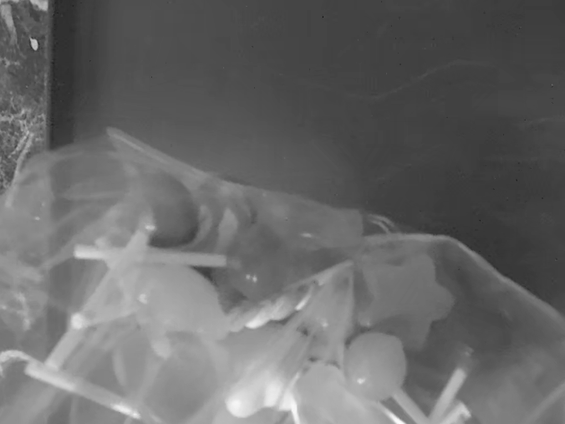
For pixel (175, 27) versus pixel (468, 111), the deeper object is pixel (175, 27).
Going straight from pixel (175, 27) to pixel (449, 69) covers 104 millimetres.
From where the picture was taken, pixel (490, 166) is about 142 millimetres away.
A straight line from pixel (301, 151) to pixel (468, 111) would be 53 millimetres long.
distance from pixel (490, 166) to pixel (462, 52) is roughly 28 millimetres
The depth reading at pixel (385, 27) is 161 millimetres.
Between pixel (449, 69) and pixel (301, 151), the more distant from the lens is pixel (301, 151).
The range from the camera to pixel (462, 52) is 147 millimetres.
